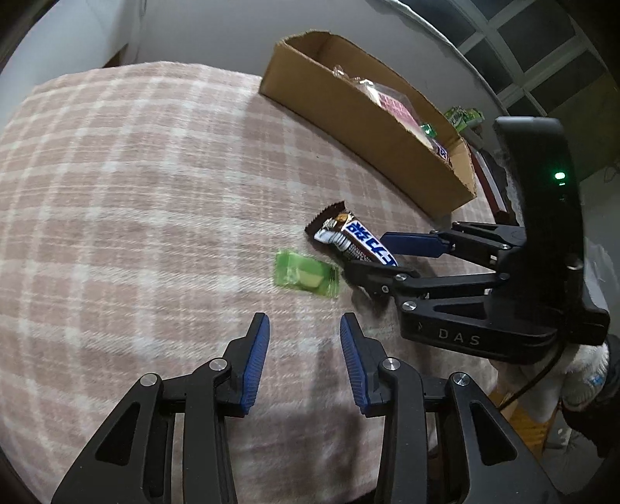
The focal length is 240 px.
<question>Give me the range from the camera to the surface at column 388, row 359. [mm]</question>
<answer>80 mm</answer>
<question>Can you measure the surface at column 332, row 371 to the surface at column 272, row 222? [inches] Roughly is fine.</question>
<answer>4 in</answer>
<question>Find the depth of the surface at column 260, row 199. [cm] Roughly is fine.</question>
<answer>16 cm</answer>
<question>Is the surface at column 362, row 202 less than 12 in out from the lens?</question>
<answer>Yes</answer>
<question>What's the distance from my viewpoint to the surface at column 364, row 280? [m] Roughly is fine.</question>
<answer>0.15 m</answer>
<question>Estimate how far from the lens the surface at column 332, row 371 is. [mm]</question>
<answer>142 mm</answer>
